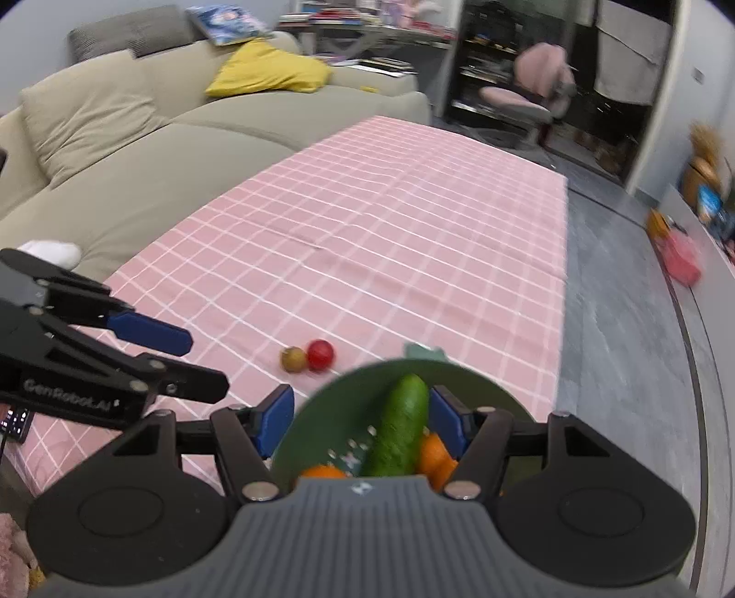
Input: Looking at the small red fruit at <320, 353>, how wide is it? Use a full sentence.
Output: The small red fruit at <320, 353> is approximately 1.1 in in width.
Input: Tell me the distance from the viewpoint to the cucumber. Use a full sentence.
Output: From the viewpoint of this photo, the cucumber is 8.8 in away.
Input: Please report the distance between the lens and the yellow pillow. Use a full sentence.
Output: The range from the camera to the yellow pillow is 42.0 in.
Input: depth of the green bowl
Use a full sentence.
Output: The green bowl lies at roughly 9.9 in from the camera.
